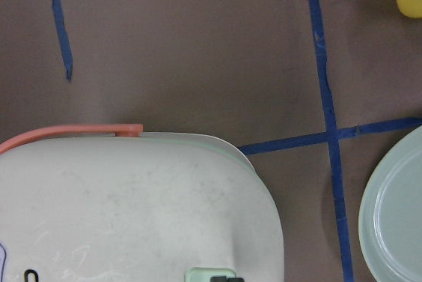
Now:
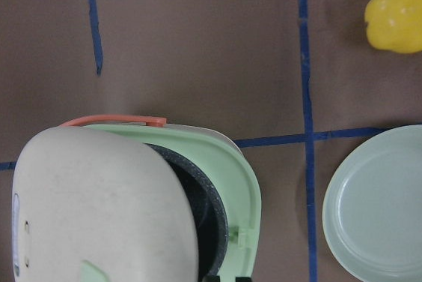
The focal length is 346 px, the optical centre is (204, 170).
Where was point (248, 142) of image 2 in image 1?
[256, 148]
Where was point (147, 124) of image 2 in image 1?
[116, 134]
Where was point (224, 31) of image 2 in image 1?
[217, 14]
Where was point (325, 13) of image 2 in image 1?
out of view
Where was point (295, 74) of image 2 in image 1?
[308, 59]
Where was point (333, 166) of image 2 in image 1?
[365, 169]
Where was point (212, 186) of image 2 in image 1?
moved
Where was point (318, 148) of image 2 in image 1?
[345, 149]
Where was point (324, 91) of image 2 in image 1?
[347, 77]
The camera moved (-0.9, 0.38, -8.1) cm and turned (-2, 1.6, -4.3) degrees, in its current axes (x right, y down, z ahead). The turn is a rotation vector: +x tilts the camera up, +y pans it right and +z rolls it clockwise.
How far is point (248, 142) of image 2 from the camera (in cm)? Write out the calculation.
Match in image 1: (256, 148)
Lens distortion: small
Corrected for the turn = (256, 148) rotated by (2, -1.6, 4.3) degrees = (248, 140)
Disparity in y = 140 - 142 = -2 px, too small to triangulate
Estimated depth ≈ 42.5 cm
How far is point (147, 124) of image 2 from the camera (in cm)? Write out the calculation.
Match in image 1: (116, 134)
Lens distortion: small
Corrected for the turn = (116, 134) rotated by (2, -1.6, 4.3) degrees = (109, 114)
Disparity in x = 109 - 147 = -38 px
Pixels from centre = 109 - 204 = -95 px
Depth = (focal length * move right - pixels from centre * move ahead) / disparity = (346 * (-0.9) - (-95) * (-8.1)) / (-38) = (-311.4 - 769.5) / (-38) = -1080.9 / (-38) = 28.4 cm
